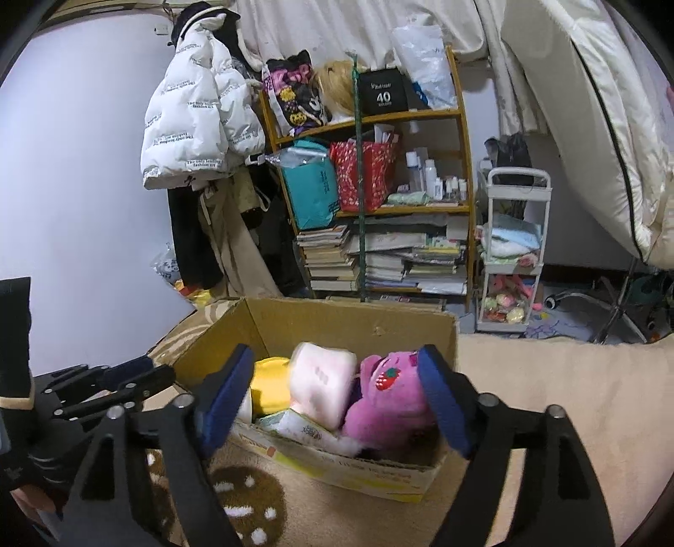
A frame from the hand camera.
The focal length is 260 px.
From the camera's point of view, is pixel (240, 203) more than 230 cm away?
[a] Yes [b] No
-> b
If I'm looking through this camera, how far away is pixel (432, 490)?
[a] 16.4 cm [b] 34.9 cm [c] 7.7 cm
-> a
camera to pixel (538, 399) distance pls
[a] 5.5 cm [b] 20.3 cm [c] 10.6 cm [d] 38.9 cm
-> b
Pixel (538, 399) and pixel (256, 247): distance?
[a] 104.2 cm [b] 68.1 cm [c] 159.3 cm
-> a
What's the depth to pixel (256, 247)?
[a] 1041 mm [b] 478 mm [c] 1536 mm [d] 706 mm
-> a
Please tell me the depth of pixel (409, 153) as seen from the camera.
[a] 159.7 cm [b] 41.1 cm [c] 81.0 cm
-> c
